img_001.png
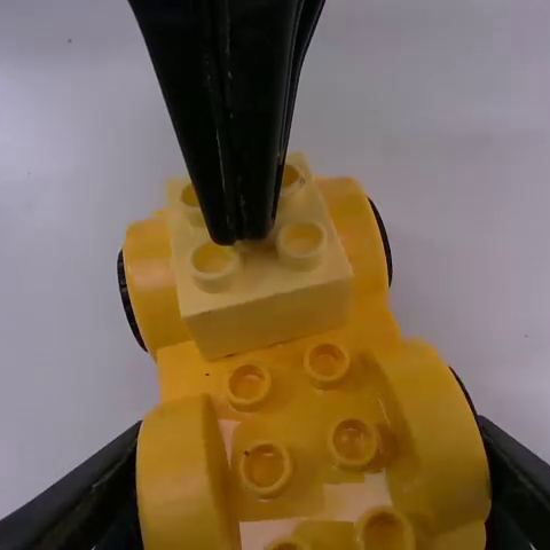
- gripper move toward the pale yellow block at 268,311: Left: 1 cm, up: 3 cm and forward: 1 cm.
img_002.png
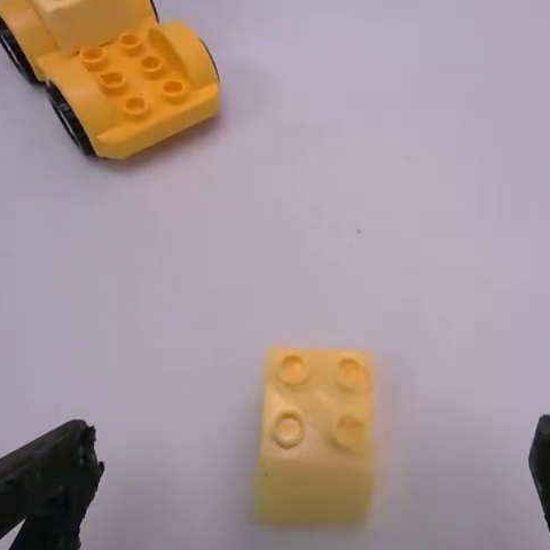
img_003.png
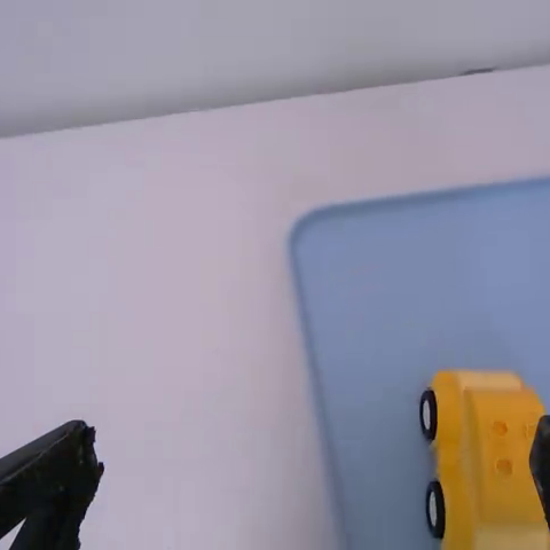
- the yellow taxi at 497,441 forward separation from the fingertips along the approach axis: 8 cm.
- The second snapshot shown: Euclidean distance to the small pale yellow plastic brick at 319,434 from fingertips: 3 cm.
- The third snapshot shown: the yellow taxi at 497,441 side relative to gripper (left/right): Right.
